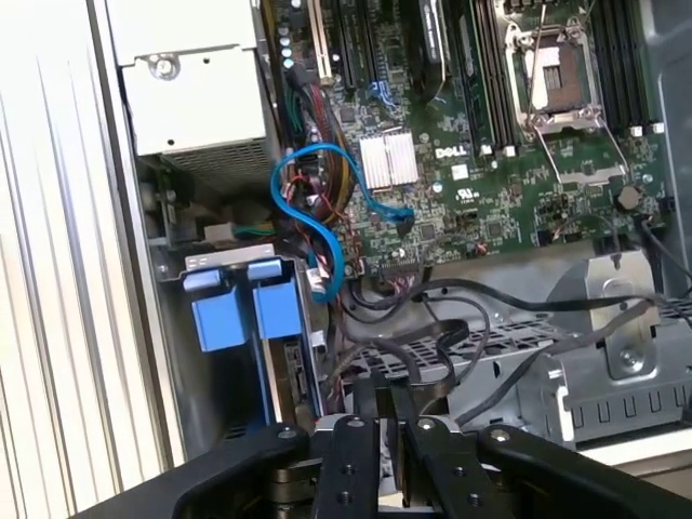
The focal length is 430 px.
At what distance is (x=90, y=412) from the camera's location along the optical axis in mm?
354

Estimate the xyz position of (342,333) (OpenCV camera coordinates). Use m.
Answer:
(-0.003, 0.058, 0.361)

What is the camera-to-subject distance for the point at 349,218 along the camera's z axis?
1.167 feet

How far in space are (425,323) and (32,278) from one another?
13.07 inches

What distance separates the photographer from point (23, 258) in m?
0.350

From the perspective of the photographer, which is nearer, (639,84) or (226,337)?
(226,337)

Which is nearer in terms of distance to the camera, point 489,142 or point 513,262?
point 489,142

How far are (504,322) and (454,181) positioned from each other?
5.10 inches

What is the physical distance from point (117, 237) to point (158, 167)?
0.168m

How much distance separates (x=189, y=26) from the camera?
20.3 centimetres

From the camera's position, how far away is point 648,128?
1.197ft

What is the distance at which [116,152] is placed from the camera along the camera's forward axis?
0.198 m

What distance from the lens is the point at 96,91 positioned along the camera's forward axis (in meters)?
0.358

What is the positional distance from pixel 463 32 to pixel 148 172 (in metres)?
0.277

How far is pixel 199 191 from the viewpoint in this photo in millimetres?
264

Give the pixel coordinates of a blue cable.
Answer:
(309,222)

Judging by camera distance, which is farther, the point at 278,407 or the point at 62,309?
the point at 62,309

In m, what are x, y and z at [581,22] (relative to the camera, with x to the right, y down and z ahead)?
(0.208, -0.214, 0.373)
